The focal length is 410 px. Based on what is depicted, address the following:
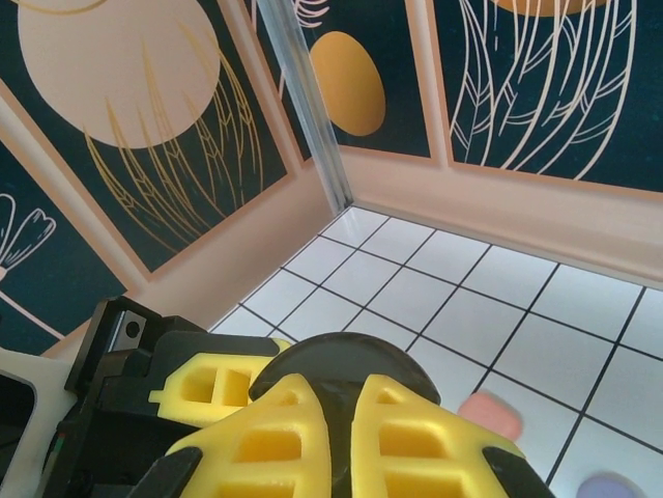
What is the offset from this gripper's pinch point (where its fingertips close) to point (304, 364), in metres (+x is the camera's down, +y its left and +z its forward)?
(-0.007, 0.009, 0.008)

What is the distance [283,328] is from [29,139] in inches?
16.38

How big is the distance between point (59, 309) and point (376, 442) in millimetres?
648

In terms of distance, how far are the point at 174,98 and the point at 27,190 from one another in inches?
9.23

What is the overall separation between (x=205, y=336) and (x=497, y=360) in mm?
443

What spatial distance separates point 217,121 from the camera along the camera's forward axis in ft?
2.18

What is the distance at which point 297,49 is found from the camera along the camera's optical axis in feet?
2.29

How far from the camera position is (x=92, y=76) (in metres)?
0.53

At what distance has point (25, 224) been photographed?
523 mm

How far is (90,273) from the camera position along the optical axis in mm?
594

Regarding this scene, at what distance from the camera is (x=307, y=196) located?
2.744ft

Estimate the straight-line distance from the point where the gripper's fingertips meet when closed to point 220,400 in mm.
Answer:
41

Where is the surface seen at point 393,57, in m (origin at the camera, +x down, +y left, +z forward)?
(-0.283, -0.090, 0.590)

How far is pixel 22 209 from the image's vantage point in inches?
20.33

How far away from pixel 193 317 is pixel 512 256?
21.17 inches

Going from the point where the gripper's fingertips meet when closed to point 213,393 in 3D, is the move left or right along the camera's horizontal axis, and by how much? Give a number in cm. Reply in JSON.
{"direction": "left", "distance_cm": 3.6}

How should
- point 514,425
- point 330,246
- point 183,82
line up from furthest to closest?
point 330,246 > point 183,82 > point 514,425

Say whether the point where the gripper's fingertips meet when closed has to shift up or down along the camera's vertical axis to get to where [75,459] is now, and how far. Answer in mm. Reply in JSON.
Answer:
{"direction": "down", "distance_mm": 26}

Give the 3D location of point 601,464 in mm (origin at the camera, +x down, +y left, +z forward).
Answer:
(196, -251, 376)

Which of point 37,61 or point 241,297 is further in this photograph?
point 241,297

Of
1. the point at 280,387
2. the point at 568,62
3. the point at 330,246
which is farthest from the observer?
the point at 330,246

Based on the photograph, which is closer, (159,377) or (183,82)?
(159,377)

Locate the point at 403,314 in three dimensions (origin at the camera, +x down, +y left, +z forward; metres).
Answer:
(0.087, -0.102, 0.581)

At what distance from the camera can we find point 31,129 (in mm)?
501

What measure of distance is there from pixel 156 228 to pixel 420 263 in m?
0.42

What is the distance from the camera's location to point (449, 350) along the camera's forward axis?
1.690 ft

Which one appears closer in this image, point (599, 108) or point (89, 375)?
point (89, 375)
